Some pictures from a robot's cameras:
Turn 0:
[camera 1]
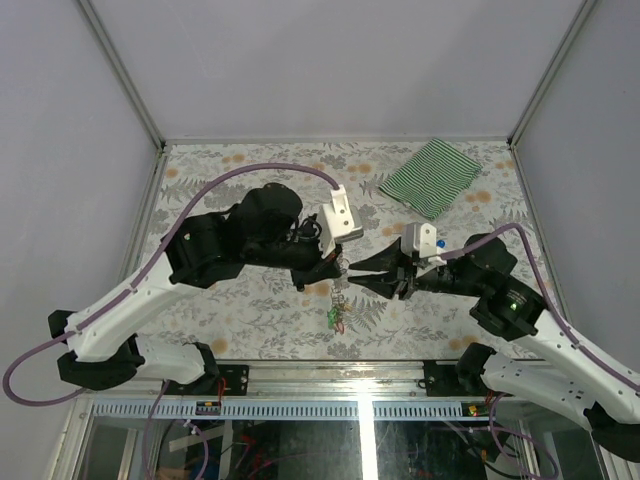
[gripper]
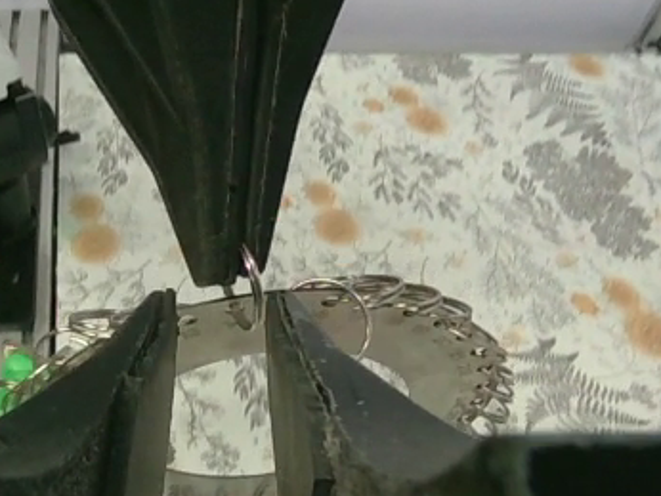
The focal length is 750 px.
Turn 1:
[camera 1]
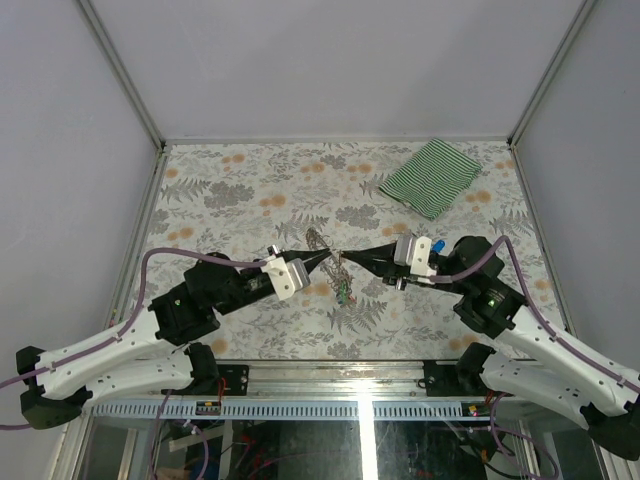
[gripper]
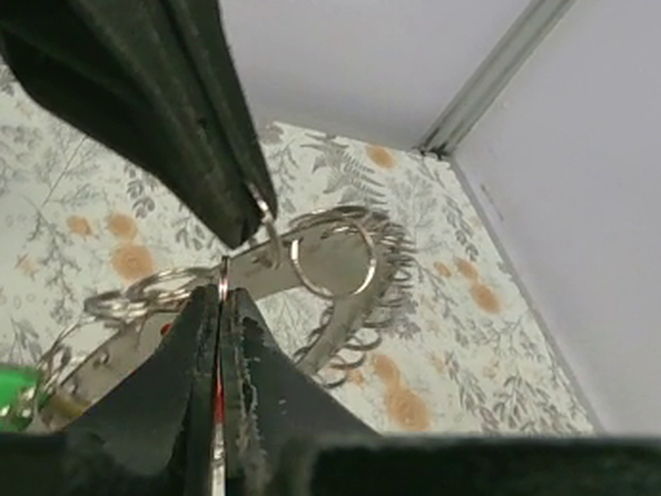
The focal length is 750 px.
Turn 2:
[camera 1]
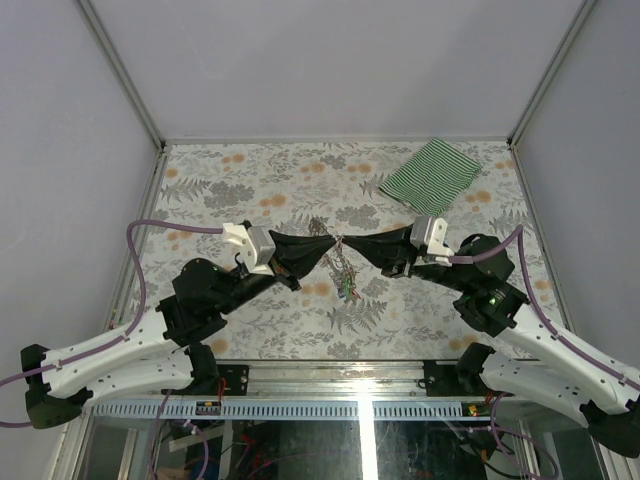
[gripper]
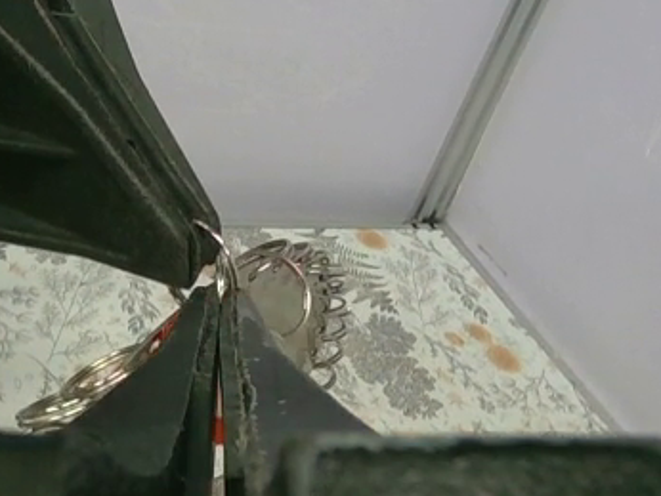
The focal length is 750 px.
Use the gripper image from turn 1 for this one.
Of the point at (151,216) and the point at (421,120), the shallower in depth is the point at (151,216).
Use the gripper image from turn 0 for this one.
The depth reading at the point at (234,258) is 0.159m.
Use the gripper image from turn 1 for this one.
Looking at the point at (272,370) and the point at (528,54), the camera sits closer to the point at (272,370).
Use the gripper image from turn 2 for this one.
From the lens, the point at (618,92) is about 0.825m away.
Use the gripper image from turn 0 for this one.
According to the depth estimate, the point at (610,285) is 0.658m from the camera.
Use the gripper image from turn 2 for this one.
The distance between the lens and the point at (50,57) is 0.152m.
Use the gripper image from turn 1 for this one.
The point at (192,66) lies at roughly 0.158m from the camera.
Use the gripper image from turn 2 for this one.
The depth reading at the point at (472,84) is 0.968m.
